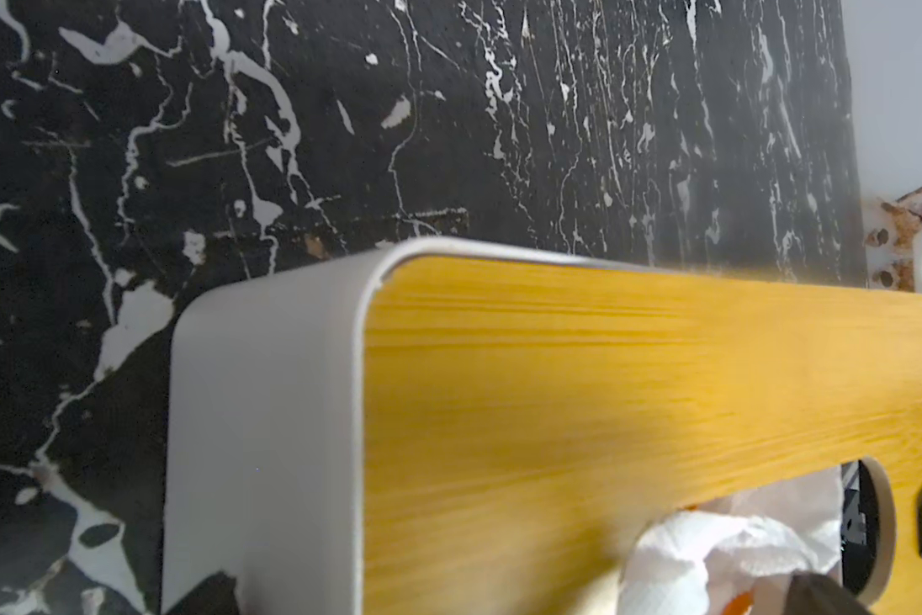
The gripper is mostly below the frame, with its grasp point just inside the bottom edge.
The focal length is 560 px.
Input: Which way is the tissue paper seen at x=709, y=559, left or right of the gripper jaws?
1. left
2. right
Output: 2
